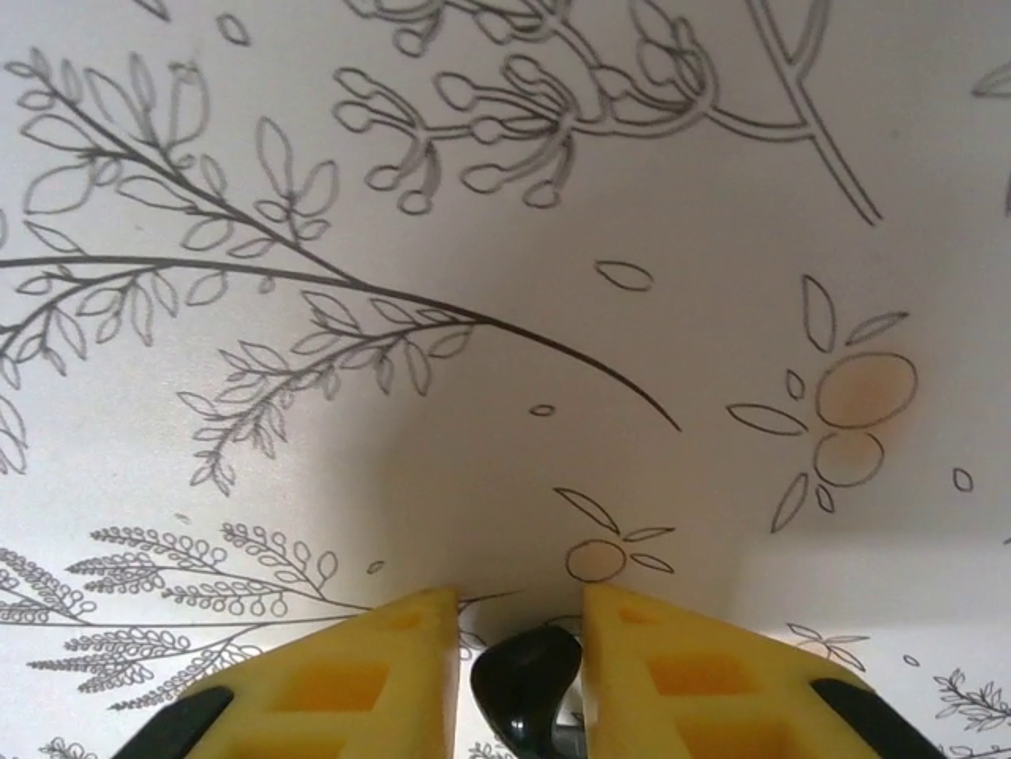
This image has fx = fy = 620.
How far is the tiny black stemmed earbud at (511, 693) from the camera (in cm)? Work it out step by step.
Real size ≈ 1.4 cm
Edges: (474, 695), (566, 692)
Apparent size = √((566 - 474)² + (695 - 692)²) = 92 px
Depth = focal length · real size / apparent size = 620 · 1.4 / 92 = 9.4 cm
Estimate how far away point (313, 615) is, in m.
0.09
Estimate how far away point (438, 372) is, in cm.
7.6
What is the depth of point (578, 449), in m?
0.08
